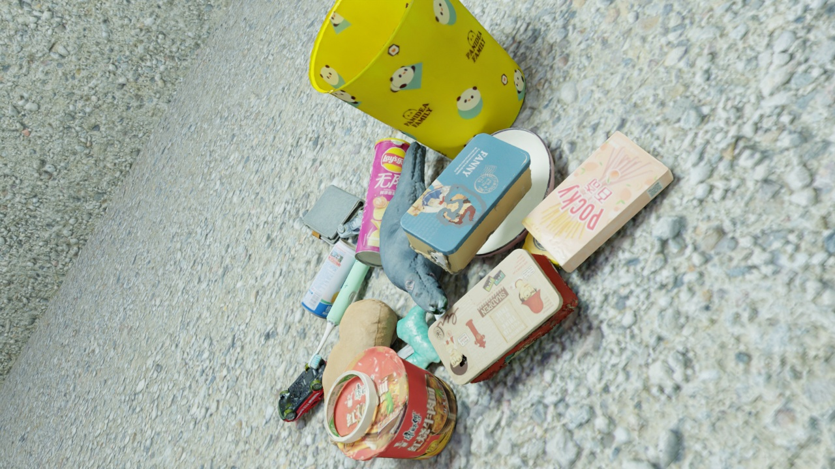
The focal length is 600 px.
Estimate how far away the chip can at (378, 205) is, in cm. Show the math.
Edge pixels: (393, 138), (364, 263)
Real size parallel to the image plane ≈ 21.4 cm
Apparent size = √((393 − 364)² + (263 − 138)²) = 128 px
Distance from the camera = focal length × real size ÷ apparent size = 600 × 21.4 ÷ 128 = 100.3 cm
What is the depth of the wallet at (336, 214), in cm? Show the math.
Edge pixels: (346, 191), (315, 235)
Real size parallel to the image plane ≈ 10.3 cm
Apparent size = √((346 − 315)² + (235 − 191)²) = 54 px
Distance from the camera = focal length × real size ÷ apparent size = 600 × 10.3 ÷ 54 = 114.4 cm
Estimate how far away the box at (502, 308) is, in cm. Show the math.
Edge pixels: (444, 367), (558, 272)
Real size parallel to the image plane ≈ 17.6 cm
Apparent size = √((558 − 444)² + (367 − 272)²) = 148 px
Distance from the camera = focal length × real size ÷ apparent size = 600 × 17.6 ÷ 148 = 71.4 cm
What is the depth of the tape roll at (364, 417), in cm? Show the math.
Edge pixels: (351, 370), (351, 442)
Real size parallel to the image plane ≈ 8.9 cm
Apparent size = 442 − 370 = 72 px
Distance from the camera = focal length × real size ÷ apparent size = 600 × 8.9 ÷ 72 = 74.2 cm
